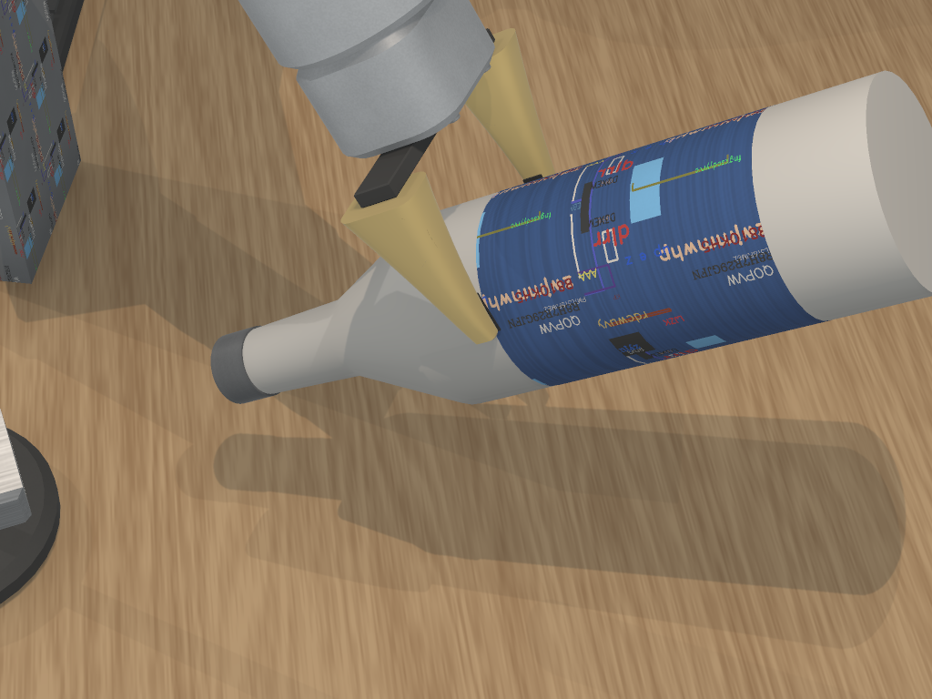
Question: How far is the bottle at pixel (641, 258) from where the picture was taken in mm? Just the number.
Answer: 600

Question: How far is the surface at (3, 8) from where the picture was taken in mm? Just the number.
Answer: 827

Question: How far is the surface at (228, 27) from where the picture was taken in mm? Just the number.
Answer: 1044

